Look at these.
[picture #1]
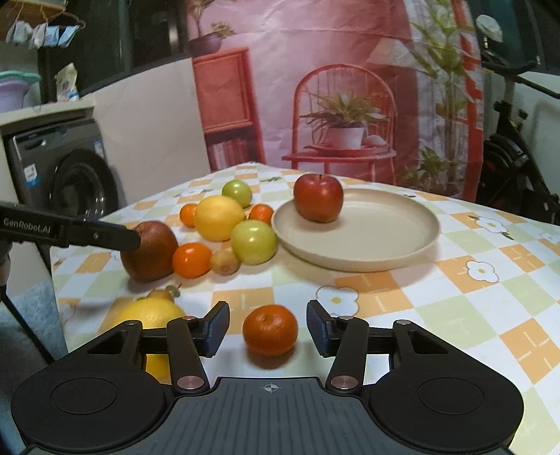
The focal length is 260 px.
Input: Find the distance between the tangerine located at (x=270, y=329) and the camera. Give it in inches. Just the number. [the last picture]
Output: 6.2
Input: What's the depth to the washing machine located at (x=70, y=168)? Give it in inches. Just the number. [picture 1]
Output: 34.4
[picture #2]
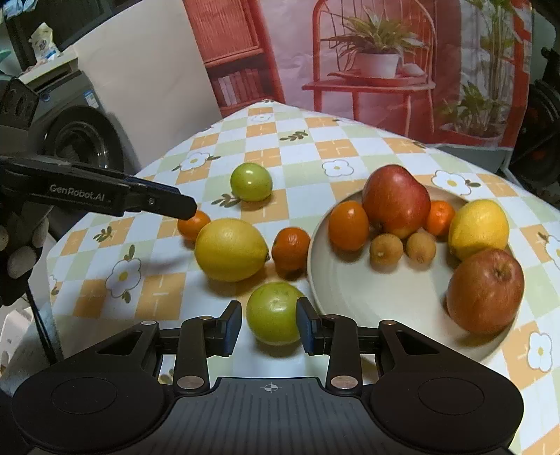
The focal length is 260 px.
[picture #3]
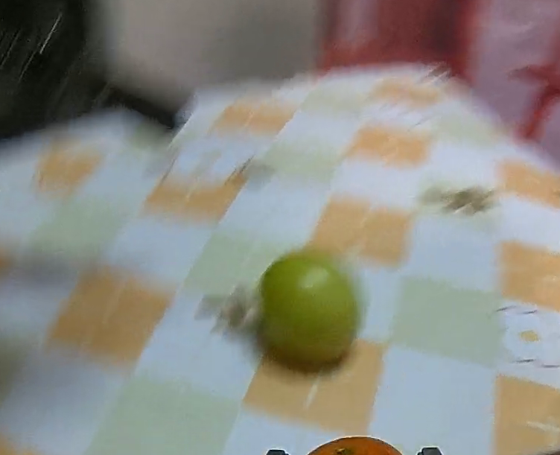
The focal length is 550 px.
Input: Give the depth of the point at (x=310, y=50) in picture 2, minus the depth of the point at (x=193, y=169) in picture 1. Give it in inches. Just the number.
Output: -25.2
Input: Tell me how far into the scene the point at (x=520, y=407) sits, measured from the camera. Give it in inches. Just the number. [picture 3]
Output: 8.8
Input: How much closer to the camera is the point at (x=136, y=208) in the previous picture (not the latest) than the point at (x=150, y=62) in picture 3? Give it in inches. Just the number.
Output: 42.9
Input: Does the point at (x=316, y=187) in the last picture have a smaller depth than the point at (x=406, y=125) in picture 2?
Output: Yes.
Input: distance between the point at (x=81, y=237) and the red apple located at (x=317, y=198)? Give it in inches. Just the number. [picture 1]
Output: 9.7
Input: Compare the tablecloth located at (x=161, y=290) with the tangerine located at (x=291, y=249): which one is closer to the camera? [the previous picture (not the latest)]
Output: tangerine
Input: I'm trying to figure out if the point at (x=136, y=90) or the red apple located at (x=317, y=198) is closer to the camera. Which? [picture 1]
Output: red apple located at (x=317, y=198)
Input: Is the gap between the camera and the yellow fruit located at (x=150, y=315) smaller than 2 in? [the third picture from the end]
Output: No.
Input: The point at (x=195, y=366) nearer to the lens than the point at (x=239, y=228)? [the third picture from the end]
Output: Yes.
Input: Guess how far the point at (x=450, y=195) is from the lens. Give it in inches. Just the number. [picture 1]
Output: 38.7
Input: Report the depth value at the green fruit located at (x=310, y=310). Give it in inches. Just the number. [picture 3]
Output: 8.9
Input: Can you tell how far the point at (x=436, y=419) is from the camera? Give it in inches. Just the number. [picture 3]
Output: 8.7
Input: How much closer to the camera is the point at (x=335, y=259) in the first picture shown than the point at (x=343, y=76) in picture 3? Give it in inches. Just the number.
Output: 11.5
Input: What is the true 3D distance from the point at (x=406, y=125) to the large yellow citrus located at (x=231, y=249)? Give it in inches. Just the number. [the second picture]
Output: 33.8
